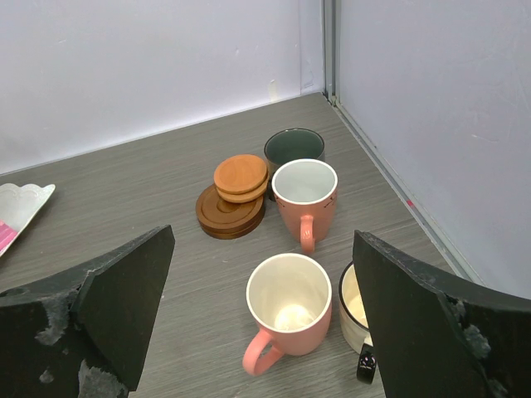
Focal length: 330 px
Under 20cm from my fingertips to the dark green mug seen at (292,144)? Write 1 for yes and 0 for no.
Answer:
0
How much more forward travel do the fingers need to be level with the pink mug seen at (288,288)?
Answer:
74mm
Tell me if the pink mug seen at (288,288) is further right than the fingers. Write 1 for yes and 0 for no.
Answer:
1
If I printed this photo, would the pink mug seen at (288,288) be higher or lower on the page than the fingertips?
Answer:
lower
